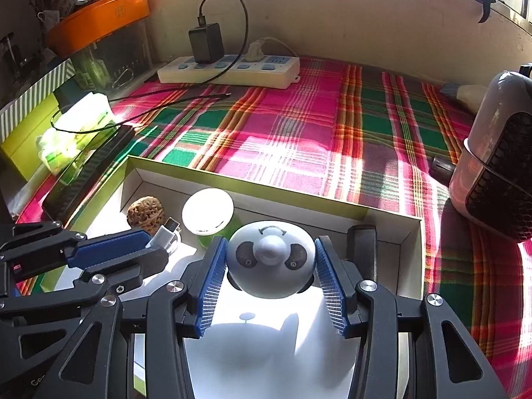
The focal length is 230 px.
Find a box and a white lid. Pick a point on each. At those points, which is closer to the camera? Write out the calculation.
Box: at (273, 360), depth ≈ 10.7 cm
White lid: at (208, 210), depth ≈ 14.3 cm
Compare the depths: 10.7 < 14.3
Closer to the camera: box
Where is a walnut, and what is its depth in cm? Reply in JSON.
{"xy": [145, 213], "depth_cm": 15.5}
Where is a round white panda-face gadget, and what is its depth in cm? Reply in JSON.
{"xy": [269, 256], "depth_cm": 10.2}
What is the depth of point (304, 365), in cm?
10.3
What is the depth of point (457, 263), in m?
0.13
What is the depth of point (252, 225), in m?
0.12
